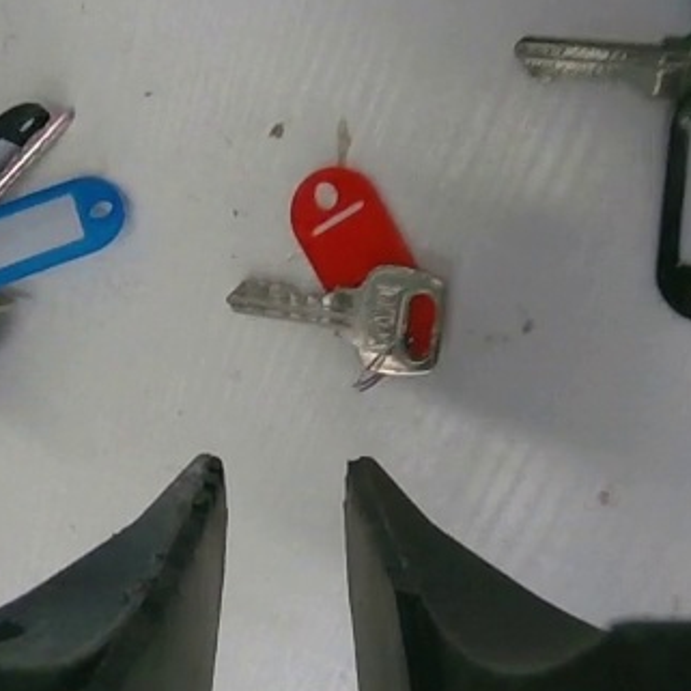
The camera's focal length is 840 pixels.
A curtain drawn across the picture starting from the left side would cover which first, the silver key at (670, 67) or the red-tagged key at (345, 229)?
The red-tagged key.
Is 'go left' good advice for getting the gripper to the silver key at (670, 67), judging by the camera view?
No.
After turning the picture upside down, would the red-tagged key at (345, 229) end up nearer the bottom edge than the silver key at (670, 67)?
No.
